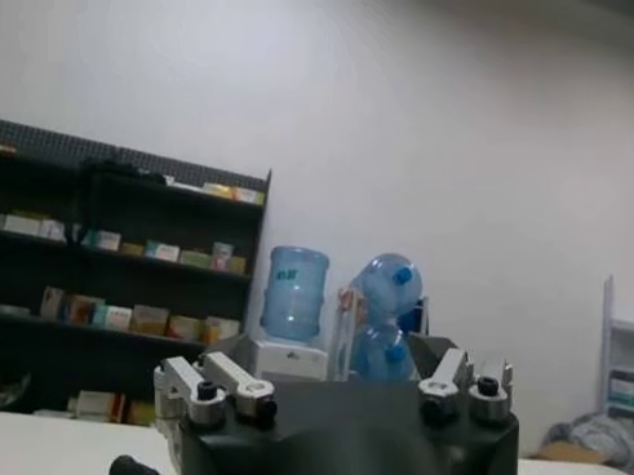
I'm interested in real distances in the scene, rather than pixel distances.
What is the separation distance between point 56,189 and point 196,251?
67.7cm

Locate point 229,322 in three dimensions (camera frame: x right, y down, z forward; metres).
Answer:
(-0.362, 0.347, 1.738)

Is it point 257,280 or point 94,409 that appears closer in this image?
point 94,409

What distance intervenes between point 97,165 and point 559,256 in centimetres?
250.7

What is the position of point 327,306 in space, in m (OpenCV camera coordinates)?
(0.050, 0.346, 2.131)

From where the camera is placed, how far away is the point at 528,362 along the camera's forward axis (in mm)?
2375

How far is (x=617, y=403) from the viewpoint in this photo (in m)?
2.360

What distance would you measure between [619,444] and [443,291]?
1.166m

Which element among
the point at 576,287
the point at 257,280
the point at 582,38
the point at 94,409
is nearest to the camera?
the point at 94,409

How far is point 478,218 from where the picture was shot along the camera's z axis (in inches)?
96.07

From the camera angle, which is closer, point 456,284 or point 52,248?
point 52,248

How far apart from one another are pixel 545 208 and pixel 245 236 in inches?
70.71

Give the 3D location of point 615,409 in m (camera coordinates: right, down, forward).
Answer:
(1.655, 0.956, 2.355)

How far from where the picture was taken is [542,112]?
2678 millimetres

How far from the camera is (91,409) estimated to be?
167.9 cm

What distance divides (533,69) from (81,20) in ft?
8.551

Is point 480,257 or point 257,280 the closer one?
point 257,280

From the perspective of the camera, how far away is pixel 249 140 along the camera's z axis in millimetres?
2183

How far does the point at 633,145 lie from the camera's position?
9.271 feet

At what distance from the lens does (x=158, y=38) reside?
2.149m

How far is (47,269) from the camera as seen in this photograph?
73.00 inches

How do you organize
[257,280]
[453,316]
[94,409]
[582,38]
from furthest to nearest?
[582,38] > [453,316] > [257,280] > [94,409]

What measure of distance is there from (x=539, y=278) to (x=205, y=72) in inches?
85.40
